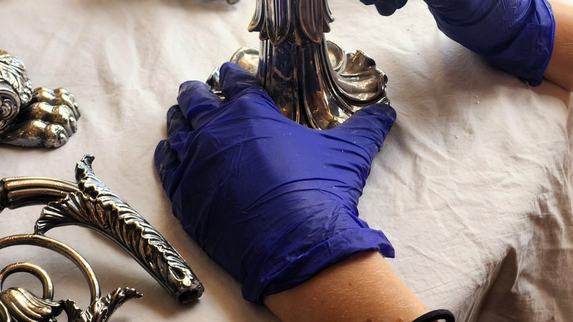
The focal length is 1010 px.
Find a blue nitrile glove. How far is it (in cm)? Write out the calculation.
Pixel: (267, 182)
Edge pixels: (168, 123), (391, 256)
Apparent size = sqrt((391 - 168)**2 + (256 - 123)**2) = 260 px
Actual size ~ 13.5 cm
Depth = focal length * actual size / apparent size = 1010 * 13.5 / 260 = 52.4 cm
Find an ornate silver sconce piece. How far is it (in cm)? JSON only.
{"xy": [302, 18], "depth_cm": 55.4}
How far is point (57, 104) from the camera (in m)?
0.59
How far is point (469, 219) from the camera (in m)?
0.54
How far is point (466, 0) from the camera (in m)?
0.58
